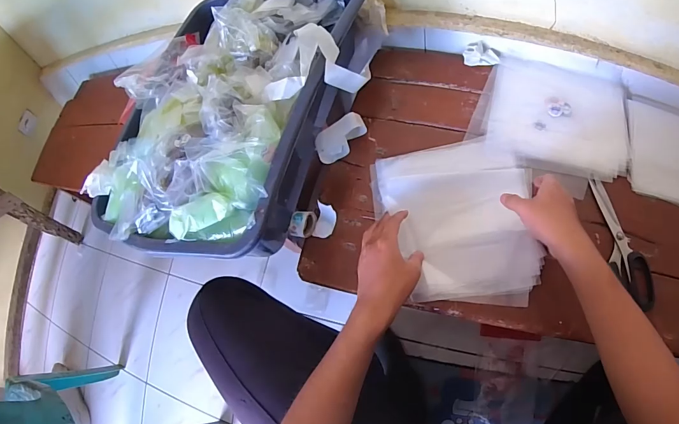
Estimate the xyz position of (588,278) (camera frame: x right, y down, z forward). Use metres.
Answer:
(0.244, 0.062, 0.326)

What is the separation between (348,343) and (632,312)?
0.298 meters

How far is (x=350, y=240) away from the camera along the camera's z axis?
0.556 m

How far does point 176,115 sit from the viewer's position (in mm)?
539

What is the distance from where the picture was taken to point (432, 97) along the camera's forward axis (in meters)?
0.607

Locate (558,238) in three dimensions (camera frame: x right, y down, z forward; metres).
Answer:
(0.223, 0.023, 0.356)

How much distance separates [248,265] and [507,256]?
0.640 metres

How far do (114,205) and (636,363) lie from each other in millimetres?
699

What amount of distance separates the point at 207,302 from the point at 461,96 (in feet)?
1.582

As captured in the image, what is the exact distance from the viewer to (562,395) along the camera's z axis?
0.620 m

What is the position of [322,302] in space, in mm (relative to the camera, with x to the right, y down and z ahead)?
(-40, 193, 836)

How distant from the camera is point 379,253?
45.9 cm

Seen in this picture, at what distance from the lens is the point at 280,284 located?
35.37 inches

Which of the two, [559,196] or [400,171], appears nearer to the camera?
[559,196]

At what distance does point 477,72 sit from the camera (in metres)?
0.600

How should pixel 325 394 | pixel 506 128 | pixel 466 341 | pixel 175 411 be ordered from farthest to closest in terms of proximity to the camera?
pixel 175 411 > pixel 466 341 > pixel 506 128 > pixel 325 394

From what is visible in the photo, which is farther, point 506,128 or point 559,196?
point 506,128

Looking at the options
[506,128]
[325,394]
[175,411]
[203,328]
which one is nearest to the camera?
[325,394]

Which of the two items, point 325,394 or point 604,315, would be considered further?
point 325,394

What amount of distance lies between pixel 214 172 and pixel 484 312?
0.388 m

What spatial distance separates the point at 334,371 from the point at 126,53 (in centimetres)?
101.5

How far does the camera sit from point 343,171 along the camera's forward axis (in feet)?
1.971

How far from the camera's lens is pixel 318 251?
22.17 inches
